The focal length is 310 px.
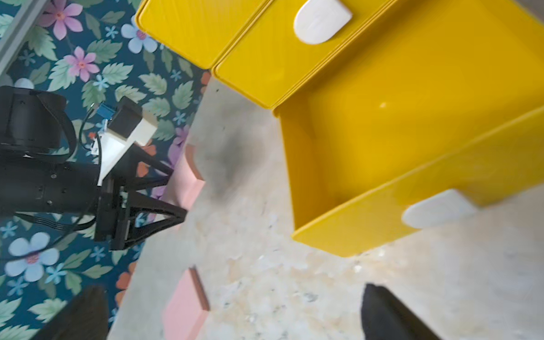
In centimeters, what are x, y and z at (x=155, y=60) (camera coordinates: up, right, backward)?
(25.9, -29.4, -71.3)

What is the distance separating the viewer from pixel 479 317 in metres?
0.211

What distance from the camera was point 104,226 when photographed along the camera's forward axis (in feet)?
1.059

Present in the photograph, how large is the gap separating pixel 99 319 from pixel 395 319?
79 mm

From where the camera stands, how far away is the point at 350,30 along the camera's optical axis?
0.821ft

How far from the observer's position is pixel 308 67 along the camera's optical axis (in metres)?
0.272

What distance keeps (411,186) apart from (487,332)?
85mm

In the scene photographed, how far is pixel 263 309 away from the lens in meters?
0.328

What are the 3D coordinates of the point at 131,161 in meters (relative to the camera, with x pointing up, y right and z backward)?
(0.010, -0.171, -0.353)

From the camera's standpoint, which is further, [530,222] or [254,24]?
[254,24]

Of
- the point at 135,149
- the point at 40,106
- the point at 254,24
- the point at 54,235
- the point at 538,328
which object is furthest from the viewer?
the point at 54,235

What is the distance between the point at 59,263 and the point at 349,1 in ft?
2.345

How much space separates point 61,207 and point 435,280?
13.43 inches

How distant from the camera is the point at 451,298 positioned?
223 millimetres

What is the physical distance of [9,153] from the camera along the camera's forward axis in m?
0.276

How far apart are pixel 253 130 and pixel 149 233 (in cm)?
20.1

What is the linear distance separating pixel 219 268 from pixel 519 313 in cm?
28.7

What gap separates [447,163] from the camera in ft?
0.603

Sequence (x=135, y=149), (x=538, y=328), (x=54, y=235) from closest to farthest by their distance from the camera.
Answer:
(x=538, y=328) < (x=135, y=149) < (x=54, y=235)

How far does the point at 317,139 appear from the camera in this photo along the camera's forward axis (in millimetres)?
350

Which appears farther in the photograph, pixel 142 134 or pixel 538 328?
pixel 142 134

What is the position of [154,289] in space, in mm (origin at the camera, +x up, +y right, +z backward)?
(-183, -197, -509)
